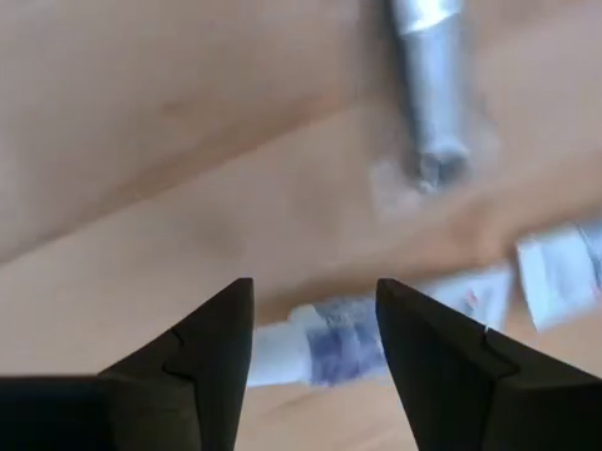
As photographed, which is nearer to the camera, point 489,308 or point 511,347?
point 511,347

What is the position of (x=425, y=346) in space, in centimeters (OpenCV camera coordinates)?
(2.4, 2.3, 7.8)

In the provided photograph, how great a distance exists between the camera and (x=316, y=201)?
0.12 metres

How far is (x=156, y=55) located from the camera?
0.307 feet

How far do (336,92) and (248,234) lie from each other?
0.155ft

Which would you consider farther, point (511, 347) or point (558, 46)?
point (558, 46)

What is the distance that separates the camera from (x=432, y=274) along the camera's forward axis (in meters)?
0.14

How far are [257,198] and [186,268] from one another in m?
0.03

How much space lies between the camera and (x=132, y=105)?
0.10 metres

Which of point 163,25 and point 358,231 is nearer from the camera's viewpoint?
point 163,25

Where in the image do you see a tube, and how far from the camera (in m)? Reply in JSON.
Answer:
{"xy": [334, 348], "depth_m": 0.127}

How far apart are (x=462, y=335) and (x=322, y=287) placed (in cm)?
6.6

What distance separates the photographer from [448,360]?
7.0 centimetres

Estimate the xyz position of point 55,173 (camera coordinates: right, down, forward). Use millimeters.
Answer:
(-62, -13, 99)

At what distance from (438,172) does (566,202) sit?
0.175 feet

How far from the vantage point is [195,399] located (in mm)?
59

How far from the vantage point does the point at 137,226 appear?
0.364 feet

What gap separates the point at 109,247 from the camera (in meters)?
0.11
